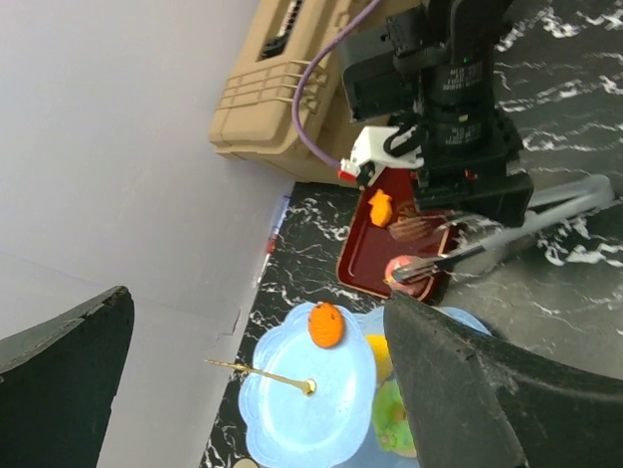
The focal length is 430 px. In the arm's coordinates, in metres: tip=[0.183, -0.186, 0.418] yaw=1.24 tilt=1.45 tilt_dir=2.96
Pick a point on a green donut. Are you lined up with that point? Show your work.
Green donut: pixel (393, 432)
Spot straight below the gripper: (600, 406)
Error right in the image ≈ -0.132 m
Error up in the image ≈ -0.021 m
Image right, in the arm's axes = (cos(yaw), sin(yaw)) = (cos(1.24), sin(1.24)) = (0.325, 0.946)
Image up, in the arm's axes = (-sin(yaw), cos(yaw)) = (-0.946, 0.325)
Move = error right × image right + error up × image up = -0.132 × (0.325, 0.946) + (-0.021) × (-0.946, 0.325) = (-0.023, -0.132) m
Goal = tip + move = (0.183, -0.186) + (-0.023, -0.132) = (0.160, -0.318) m
Length of the move = √((-0.023)² + (-0.132)²) = 0.134 m
Lined up (within 0.02 m)? 0.134 ≥ 0.02, so no
